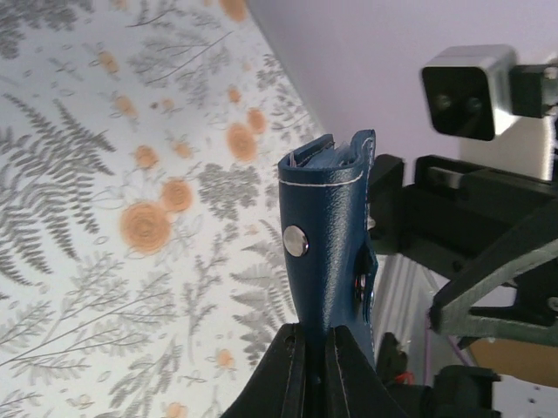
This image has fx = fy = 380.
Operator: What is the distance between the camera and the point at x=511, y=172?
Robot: Roughly 196 mm.
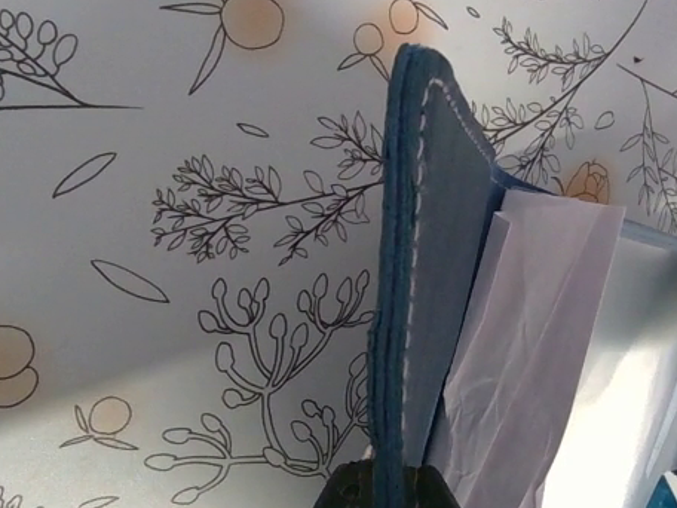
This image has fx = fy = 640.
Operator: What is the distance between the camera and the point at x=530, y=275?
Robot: Roughly 125 mm.
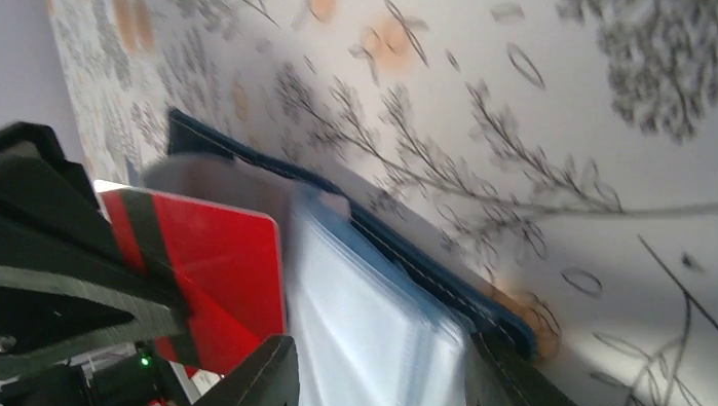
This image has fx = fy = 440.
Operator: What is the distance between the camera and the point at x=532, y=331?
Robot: Roughly 88 mm.
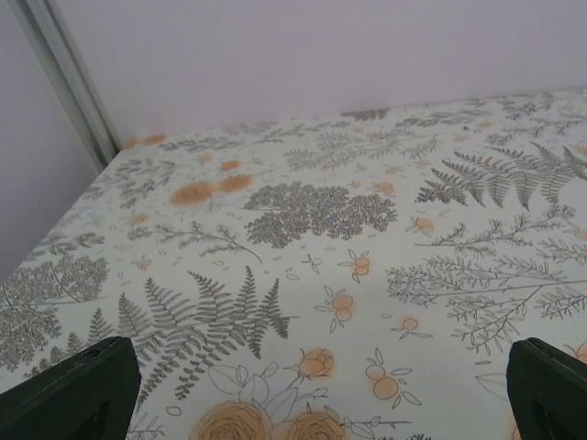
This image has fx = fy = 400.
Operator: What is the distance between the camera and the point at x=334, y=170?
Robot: Roughly 371 mm.
